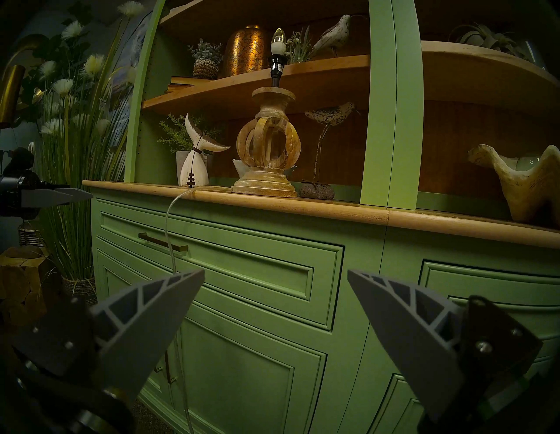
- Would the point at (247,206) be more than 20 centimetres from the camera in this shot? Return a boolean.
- True
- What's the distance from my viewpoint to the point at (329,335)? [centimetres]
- Roughly 31.5 centimetres from the viewpoint.
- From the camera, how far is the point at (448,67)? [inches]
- Approximately 14.9 inches.
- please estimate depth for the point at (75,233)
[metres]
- The camera is 0.982 metres from the point at (75,233).
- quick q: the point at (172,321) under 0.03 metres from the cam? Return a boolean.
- False
